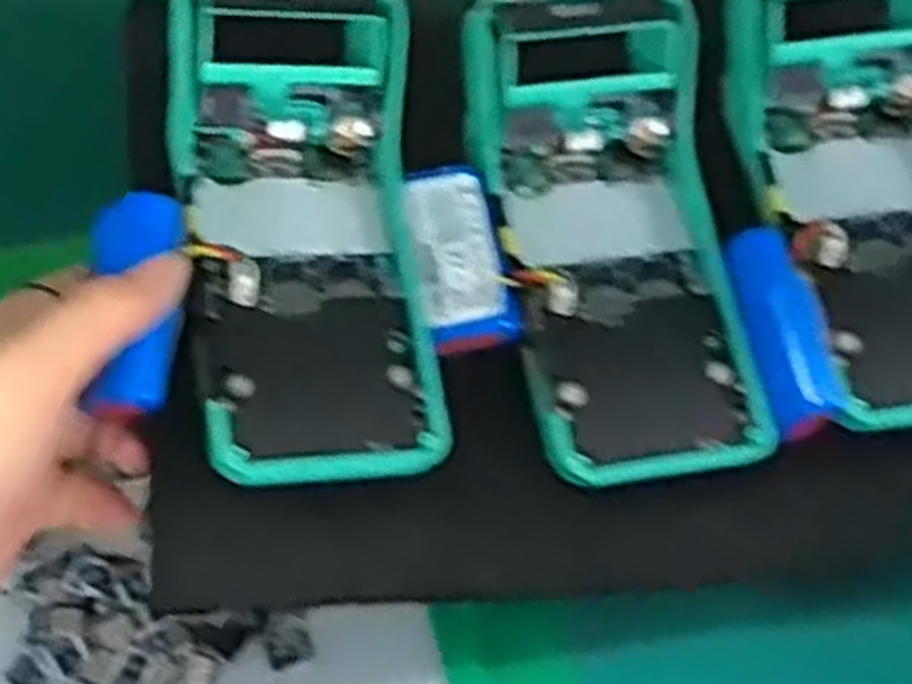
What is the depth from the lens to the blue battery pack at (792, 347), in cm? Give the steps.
Opposite edges: (753, 227), (817, 433)
True size across the view: about 7.4 cm
Apparent size = sqrt((817 - 753)^2 + (433 - 227)^2) = 216 px
Focal length: about 1220 px
Distance = focal length * true size / apparent size = 1220 * 7.4 / 216 = 41.8 cm
